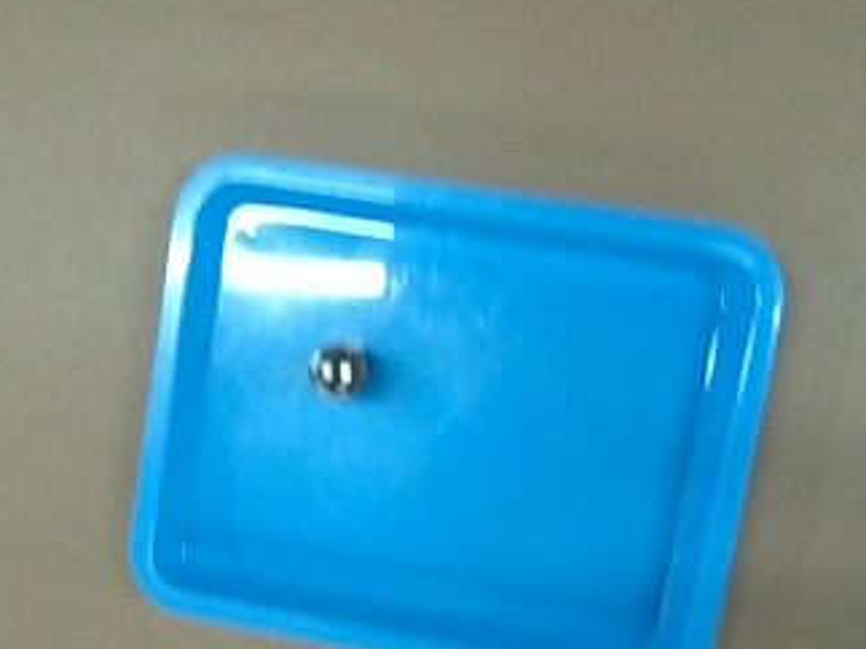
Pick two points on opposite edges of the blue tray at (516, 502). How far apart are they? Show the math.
Real size ≈ 33.5 cm
Edge pixels: (153, 377), (746, 475)
Size in the image = √((746 − 153)² + (475 − 377)²) = 601 px
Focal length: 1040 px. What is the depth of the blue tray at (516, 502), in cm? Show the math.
Distance from the camera = focal length × real size ÷ size in the image = 1040 × 33.5 ÷ 601 = 58.0 cm
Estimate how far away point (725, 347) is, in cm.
57.2
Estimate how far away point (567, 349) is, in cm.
59.2
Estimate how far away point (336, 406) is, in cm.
61.0
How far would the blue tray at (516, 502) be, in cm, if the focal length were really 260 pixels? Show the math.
Distance from the camera = focal length × real size ÷ size in the image = 260 × 33.5 ÷ 601 = 14.5 cm
